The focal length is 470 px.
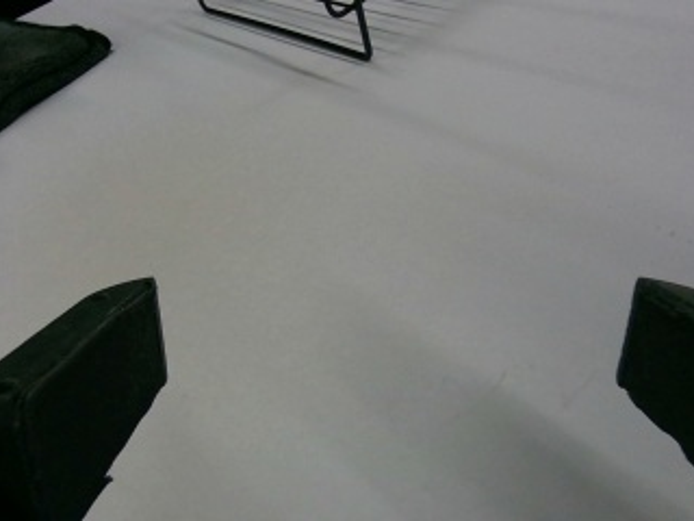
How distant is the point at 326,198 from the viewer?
0.212 m

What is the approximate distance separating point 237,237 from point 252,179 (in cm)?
3.9

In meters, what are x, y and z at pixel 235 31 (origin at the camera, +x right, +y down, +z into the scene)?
(-0.084, -0.173, 0.354)

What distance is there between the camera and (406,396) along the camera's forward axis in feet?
0.480

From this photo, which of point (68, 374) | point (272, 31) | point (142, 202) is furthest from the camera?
point (272, 31)

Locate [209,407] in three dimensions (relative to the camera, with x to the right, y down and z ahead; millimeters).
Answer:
(-47, 50, 159)

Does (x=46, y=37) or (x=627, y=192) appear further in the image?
(x=46, y=37)

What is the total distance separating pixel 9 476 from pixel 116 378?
19mm

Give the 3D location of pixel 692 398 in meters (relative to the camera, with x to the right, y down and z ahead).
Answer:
(0.055, 0.022, 0.074)

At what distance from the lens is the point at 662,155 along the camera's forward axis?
18.4cm

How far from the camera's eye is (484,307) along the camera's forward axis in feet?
0.524

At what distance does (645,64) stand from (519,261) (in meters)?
0.134

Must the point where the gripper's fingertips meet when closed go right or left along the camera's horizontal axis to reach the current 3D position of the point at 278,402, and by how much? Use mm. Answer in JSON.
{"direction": "left", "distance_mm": 31}

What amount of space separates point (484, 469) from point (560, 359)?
0.041 meters

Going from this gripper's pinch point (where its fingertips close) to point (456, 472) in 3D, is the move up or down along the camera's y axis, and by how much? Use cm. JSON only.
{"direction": "down", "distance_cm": 5.2}

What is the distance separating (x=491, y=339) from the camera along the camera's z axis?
0.152m

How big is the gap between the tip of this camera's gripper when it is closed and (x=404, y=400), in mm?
50

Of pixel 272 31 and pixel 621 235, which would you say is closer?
pixel 621 235

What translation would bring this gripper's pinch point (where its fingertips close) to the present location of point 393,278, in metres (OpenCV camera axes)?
(0.009, 0.000, 0.063)

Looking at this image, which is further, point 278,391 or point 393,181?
point 393,181

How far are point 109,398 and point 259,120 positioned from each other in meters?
0.219

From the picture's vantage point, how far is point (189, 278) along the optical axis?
200 mm

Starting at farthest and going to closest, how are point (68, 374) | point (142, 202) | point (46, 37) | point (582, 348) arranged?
point (46, 37)
point (142, 202)
point (582, 348)
point (68, 374)

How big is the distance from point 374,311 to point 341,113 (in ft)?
0.420

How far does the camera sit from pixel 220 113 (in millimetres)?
281

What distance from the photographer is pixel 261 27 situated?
346mm

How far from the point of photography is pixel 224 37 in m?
0.351
